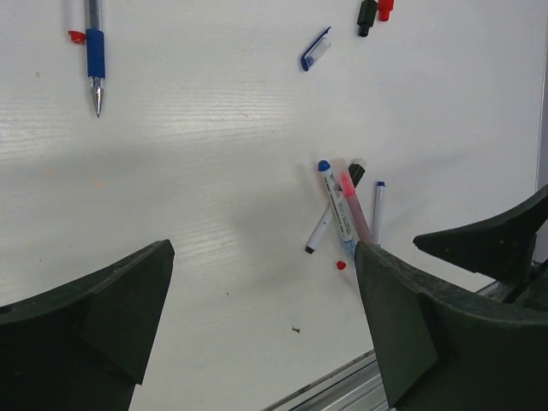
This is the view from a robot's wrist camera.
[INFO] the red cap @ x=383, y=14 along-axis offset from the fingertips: 288 mm
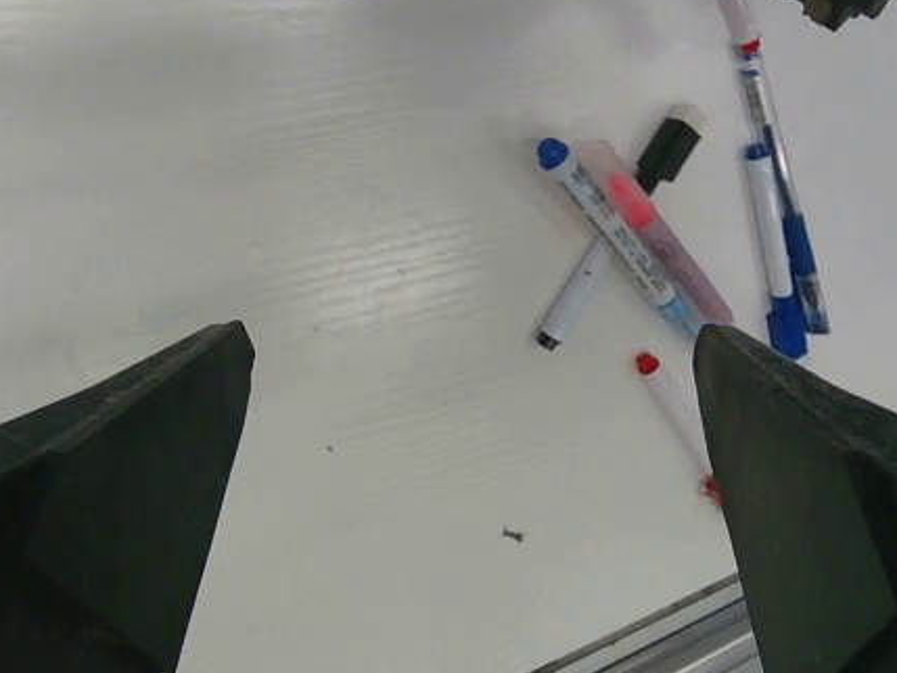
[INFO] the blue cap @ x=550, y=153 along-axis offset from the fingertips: 119 mm
